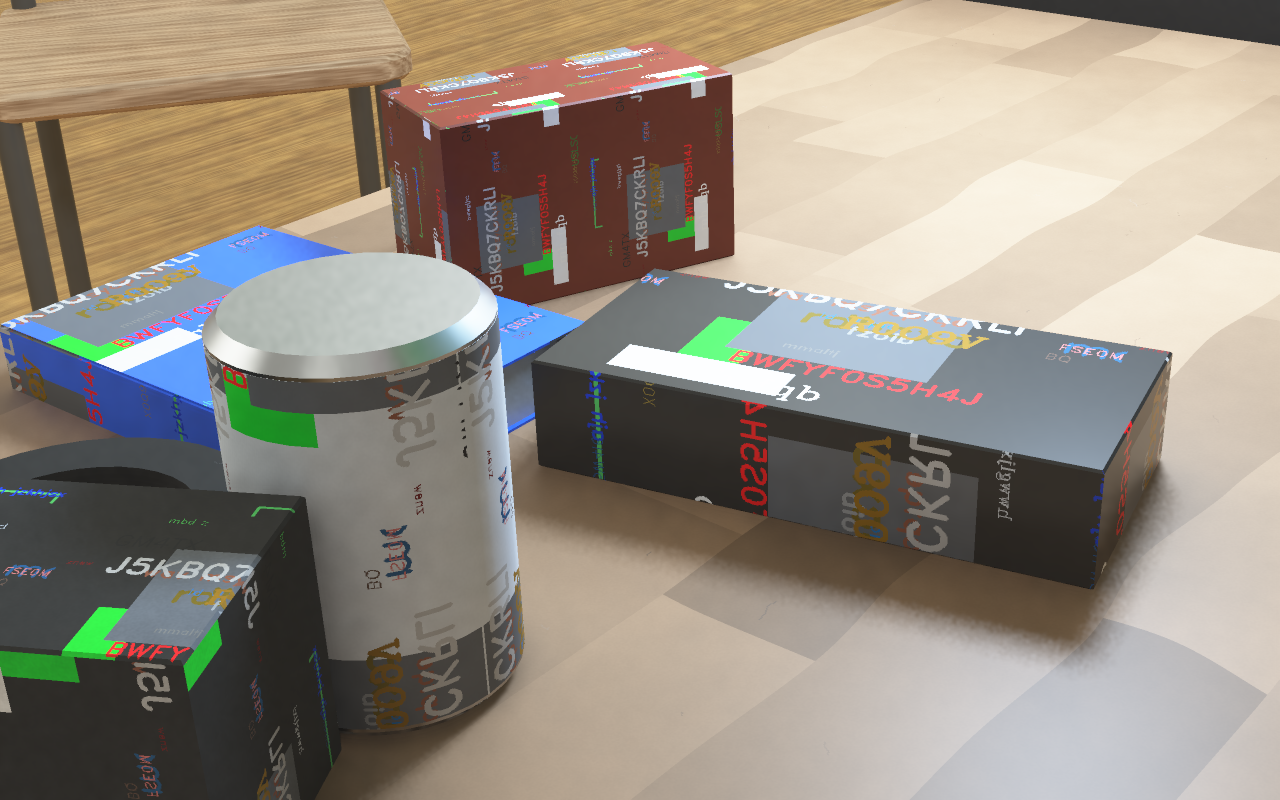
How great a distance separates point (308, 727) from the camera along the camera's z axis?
16.39 inches

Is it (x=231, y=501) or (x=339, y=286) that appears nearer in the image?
(x=231, y=501)

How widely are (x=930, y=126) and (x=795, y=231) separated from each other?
0.170 metres

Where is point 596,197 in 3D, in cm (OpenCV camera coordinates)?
(-1.8, -8.3, 69.6)

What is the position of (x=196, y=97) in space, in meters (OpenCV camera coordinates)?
(-0.447, -0.305, 1.710)

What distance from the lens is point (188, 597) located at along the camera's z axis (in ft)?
1.206

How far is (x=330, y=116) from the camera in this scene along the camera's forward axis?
3.158 meters

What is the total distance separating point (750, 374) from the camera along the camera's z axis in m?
0.542

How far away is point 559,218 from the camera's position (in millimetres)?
692

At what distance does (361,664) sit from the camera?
43.2 centimetres

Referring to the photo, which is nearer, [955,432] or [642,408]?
[955,432]

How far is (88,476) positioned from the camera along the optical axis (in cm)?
53.7

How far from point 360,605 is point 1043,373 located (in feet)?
0.767

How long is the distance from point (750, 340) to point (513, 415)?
0.303 ft

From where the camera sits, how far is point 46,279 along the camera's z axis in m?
1.758

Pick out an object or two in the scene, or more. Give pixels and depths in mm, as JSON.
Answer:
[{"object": "can", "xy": [382, 470], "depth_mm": 408}]

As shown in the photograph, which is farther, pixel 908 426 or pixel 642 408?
pixel 642 408

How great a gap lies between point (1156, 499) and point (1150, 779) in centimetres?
14.2
